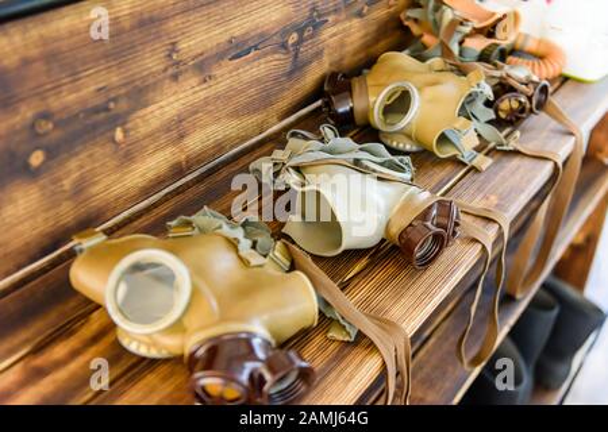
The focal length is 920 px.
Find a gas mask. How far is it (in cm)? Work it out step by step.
Pixel: (206, 304)
Edges: (76, 239), (311, 369)
Apparent size = √((311 − 76)² + (369 − 239)²) = 269 px
Physical size ≈ 22.9 cm
Distance = focal length × physical size ÷ apparent size = 920 × 22.9 ÷ 269 = 78.3 cm
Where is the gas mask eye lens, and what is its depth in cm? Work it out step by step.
Pixel: (147, 290)
Edges: (115, 321), (180, 261)
Apparent size = √((180 − 115)² + (321 − 261)²) = 88 px
Physical size ≈ 7.7 cm
Distance = focal length × physical size ÷ apparent size = 920 × 7.7 ÷ 88 = 80.5 cm
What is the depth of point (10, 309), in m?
0.84
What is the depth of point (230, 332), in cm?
75.8
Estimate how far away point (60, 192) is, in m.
0.86
